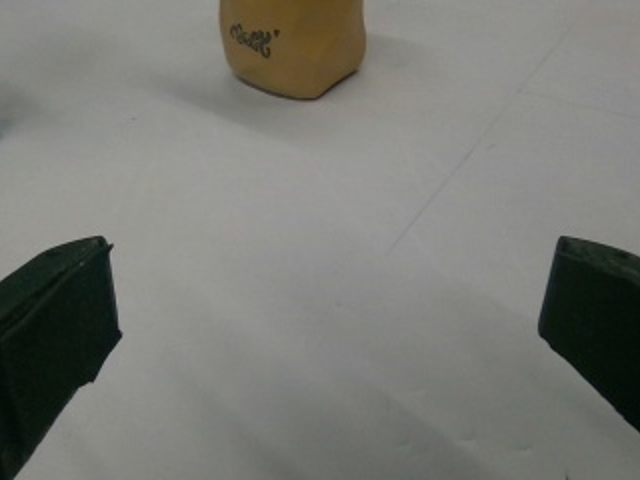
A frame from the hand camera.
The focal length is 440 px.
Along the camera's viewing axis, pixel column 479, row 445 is 119mm out.
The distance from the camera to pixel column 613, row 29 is 272mm.
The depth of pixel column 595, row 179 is 184mm.
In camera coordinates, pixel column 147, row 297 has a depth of 158mm.
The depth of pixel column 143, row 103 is 256mm.
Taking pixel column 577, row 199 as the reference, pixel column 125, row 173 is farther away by 32mm.
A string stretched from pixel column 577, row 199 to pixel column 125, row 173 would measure 201mm.
